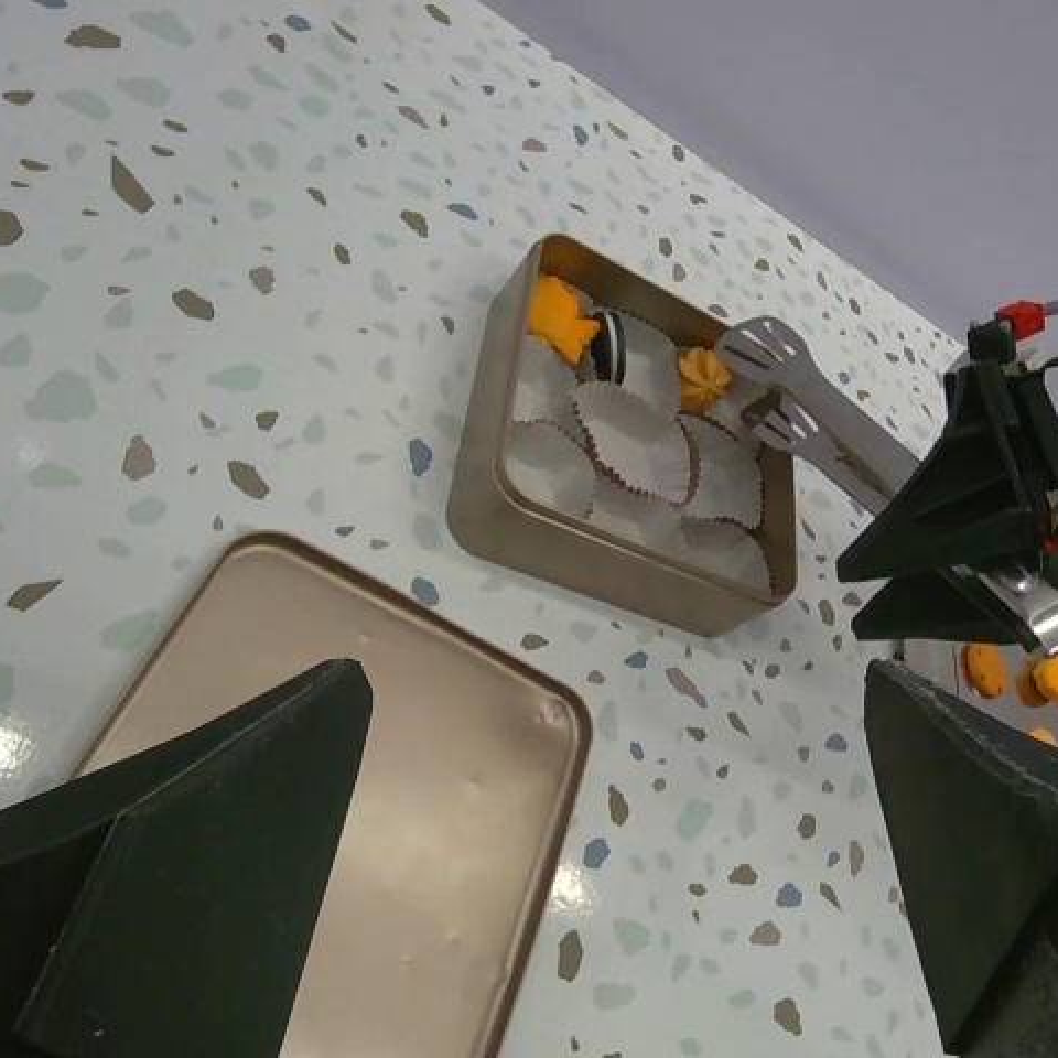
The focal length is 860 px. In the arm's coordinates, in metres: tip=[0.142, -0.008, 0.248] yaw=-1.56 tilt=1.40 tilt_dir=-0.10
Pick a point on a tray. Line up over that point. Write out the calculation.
Tray: pixel (477, 743)
Where the gripper would land: (274, 867)
Gap right in the image ≈ 0.076 m
Gap up in the image ≈ 0.060 m
Image right, in the arm's axes = (cos(yaw), sin(yaw)) = (cos(-1.56), sin(-1.56)) = (0.011, -1.000)
Image up, in the arm's axes = (-sin(yaw), cos(yaw)) = (1.000, 0.011)
Move = gap right · image right + gap up · image up = 0.076 · (0.011, -1.000) + 0.060 · (1.000, 0.011) = (0.061, -0.075) m
New position = tip + move = (0.142, -0.008) + (0.061, -0.075) = (0.203, -0.083) m
Distance to move = √(0.061² + (-0.075)²) = 0.097 m
Lined up already (within 0.02 m)? 0.097 ≥ 0.02, so no
